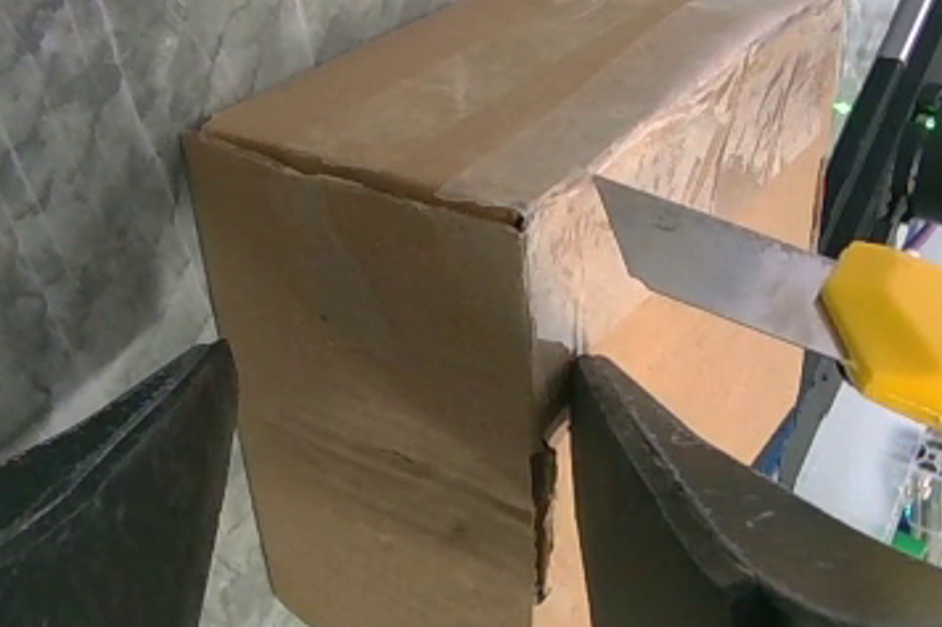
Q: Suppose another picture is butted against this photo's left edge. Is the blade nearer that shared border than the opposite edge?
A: no
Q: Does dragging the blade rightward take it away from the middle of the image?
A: yes
